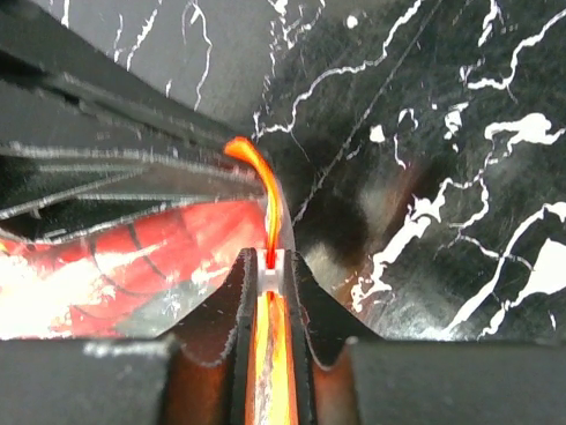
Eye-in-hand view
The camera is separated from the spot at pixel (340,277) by 20 cm.
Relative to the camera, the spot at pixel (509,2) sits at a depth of 16 cm.
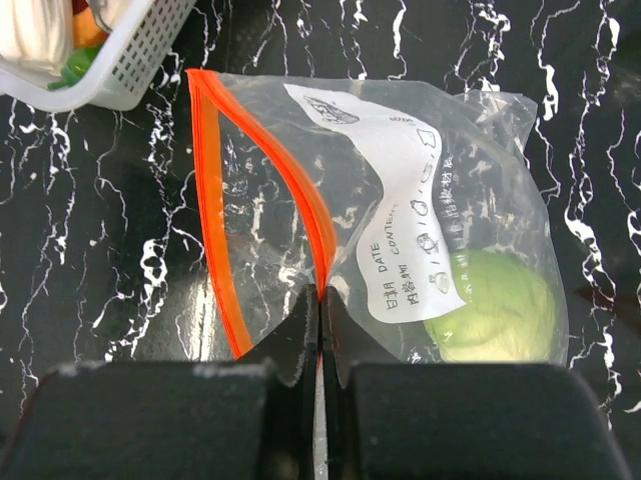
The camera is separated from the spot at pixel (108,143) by 37 cm.
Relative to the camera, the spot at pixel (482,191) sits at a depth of 35 cm.
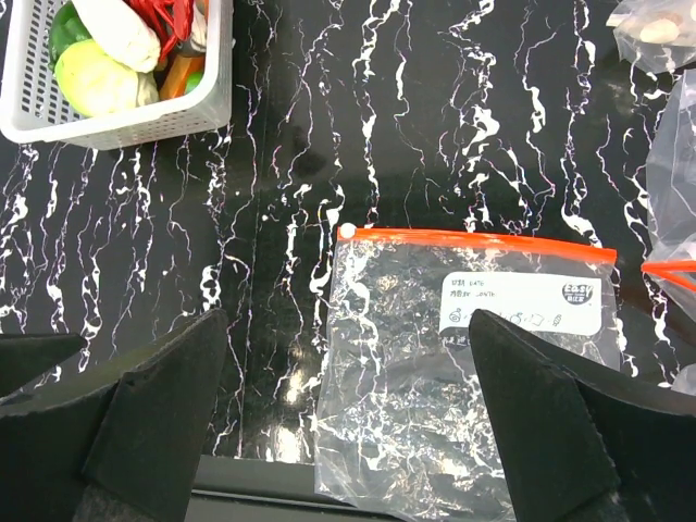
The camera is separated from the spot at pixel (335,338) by 44 cm.
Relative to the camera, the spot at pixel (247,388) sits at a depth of 45 cm.
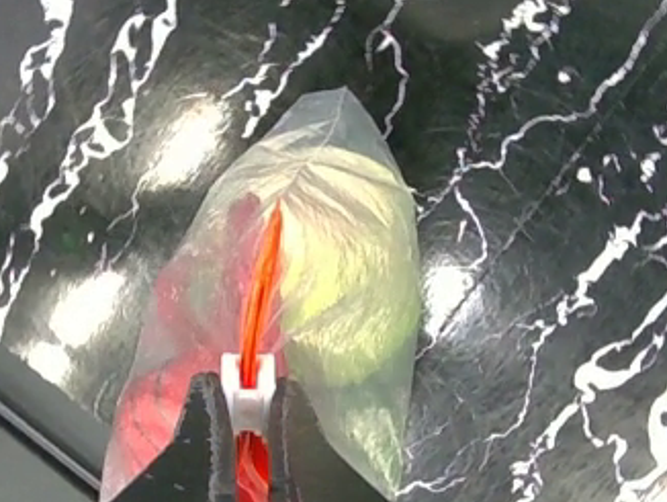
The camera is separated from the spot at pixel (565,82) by 41 cm.
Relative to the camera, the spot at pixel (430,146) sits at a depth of 41 cm.
